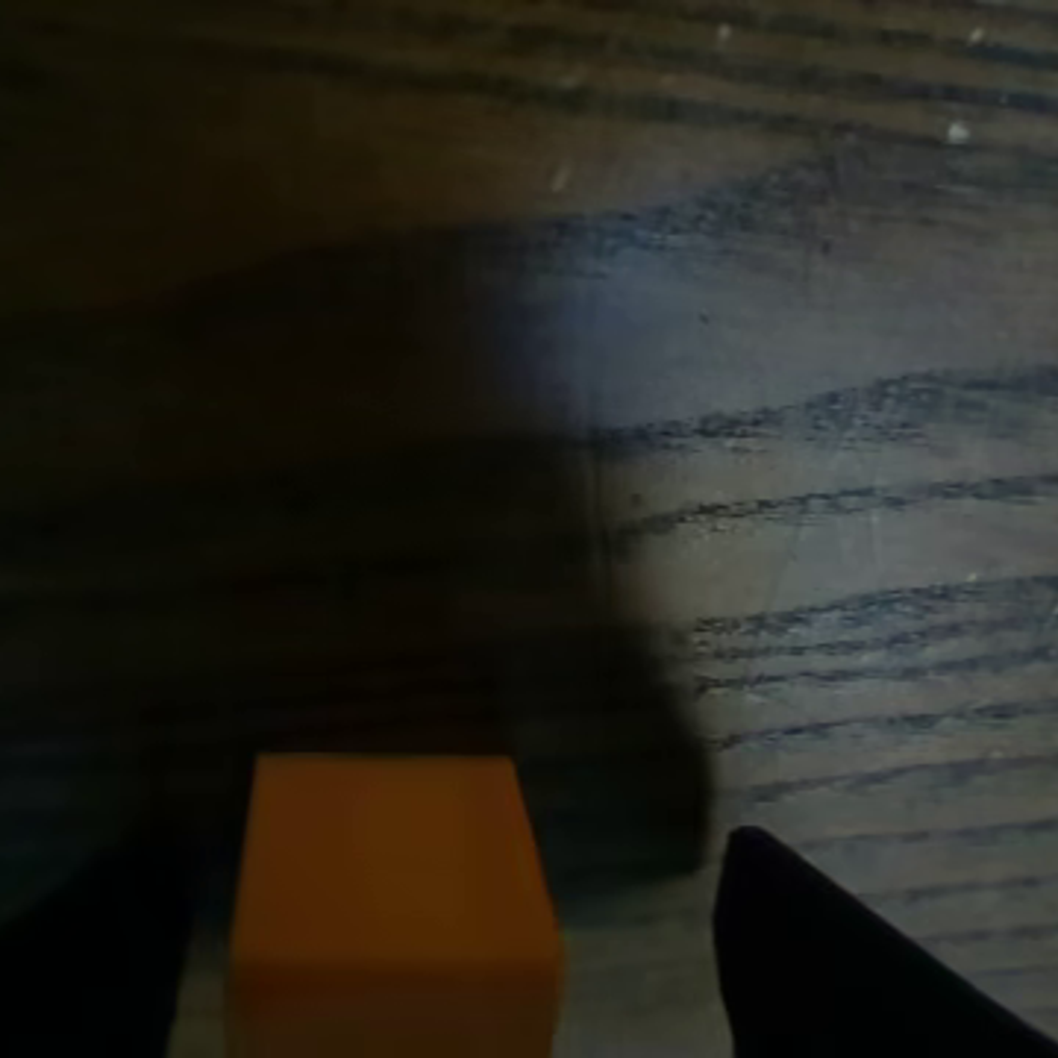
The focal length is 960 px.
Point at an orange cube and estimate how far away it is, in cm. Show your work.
Location: (395, 944)
Edges: (236, 906), (551, 906)
Apparent span = 551 - 236 = 315 px
Physical span ≈ 2.4 cm
Distance = focal length * physical span / apparent span = 960 * 2.4 / 315 = 7.3 cm
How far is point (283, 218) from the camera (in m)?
0.076
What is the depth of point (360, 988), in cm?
6.9
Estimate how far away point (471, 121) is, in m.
0.075
